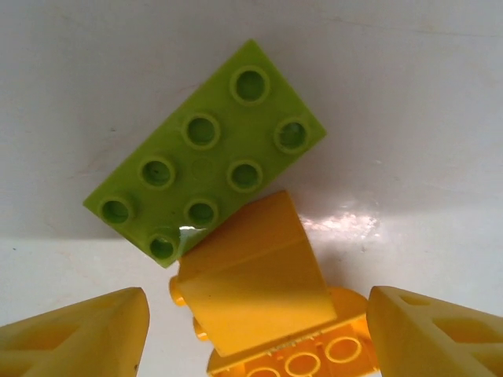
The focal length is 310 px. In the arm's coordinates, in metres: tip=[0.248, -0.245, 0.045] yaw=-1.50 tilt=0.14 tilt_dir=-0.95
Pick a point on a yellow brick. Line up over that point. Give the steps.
Yellow brick: at (251, 294)
Spot straight below the gripper: (257, 303)
Offset right in the image: about -0.001 m
Offset up in the image: about 0.008 m
Image right, in the arm's axes = (cos(yaw), sin(yaw)) = (cos(-1.50), sin(-1.50)) = (0.071, -0.997)
Image up, in the arm's axes = (-sin(yaw), cos(yaw)) = (0.997, 0.071)
Move = offset right * image right + offset up * image up = -0.001 * (0.071, -0.997) + 0.008 * (0.997, 0.071) = (0.008, 0.002) m
Goal = tip + move = (0.248, -0.245) + (0.008, 0.002) = (0.256, -0.243) m
Length of the move = sqrt(0.008^2 + 0.002^2) = 0.008 m
Lined up before moving (within 0.02 m)? 0.008 < 0.02, so yes
